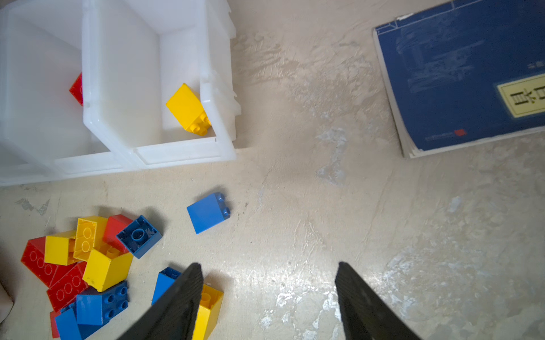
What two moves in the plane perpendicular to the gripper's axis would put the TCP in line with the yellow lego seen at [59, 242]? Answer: left by 26.2 centimetres, down by 10.1 centimetres
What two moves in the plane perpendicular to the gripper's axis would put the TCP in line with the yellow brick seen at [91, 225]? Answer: left by 22.8 centimetres, down by 8.8 centimetres
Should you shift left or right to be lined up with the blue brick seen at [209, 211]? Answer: left
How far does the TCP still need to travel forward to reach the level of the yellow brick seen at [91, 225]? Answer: 13.1 centimetres
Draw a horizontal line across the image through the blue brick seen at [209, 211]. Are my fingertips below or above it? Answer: below
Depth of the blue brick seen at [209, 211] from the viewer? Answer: 21.6 centimetres
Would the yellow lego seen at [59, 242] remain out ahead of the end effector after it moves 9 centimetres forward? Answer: yes
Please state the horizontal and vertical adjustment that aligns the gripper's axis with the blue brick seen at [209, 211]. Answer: left by 6.6 centimetres, down by 5.2 centimetres
